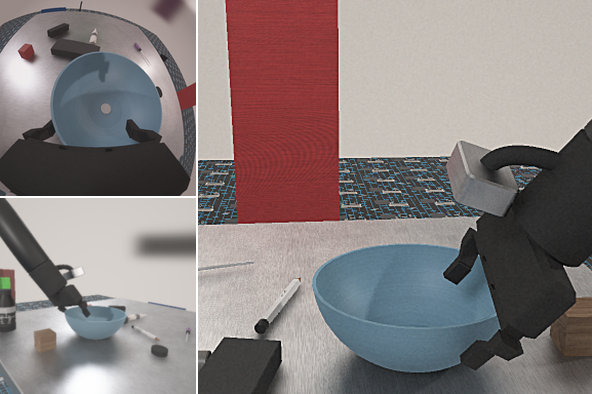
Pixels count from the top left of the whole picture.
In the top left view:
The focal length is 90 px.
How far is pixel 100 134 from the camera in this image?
5.44 inches

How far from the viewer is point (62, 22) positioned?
0.24 m

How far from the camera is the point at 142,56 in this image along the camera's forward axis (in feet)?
0.89

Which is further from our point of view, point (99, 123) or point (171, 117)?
point (171, 117)

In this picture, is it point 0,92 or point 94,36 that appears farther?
point 94,36

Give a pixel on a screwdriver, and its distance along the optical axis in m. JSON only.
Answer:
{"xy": [140, 50], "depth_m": 0.273}

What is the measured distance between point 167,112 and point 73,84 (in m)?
0.28

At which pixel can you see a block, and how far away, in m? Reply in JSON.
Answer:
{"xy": [26, 51], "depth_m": 0.133}

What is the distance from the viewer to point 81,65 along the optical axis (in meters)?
0.13

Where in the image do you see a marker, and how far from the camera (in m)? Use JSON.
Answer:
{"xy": [93, 37], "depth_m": 0.207}

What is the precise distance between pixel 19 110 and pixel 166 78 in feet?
1.55

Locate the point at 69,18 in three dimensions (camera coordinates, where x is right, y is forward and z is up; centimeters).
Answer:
(-13.1, 26.4, 36.7)

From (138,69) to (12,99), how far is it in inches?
10.35

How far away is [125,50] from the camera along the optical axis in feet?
0.82

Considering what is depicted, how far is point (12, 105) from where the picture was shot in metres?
0.11

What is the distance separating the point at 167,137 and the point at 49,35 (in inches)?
18.96

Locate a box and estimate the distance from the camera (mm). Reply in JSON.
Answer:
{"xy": [73, 48], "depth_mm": 171}

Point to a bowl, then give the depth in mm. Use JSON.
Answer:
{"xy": [97, 89], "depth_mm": 167}

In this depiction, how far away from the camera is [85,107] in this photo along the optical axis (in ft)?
0.49

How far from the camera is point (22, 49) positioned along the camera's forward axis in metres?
0.13

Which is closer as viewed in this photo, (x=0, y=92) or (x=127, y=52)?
(x=0, y=92)

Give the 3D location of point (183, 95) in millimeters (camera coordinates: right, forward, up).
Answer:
(1729, 1146, 54)

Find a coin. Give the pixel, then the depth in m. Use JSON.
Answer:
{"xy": [105, 108], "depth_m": 0.158}
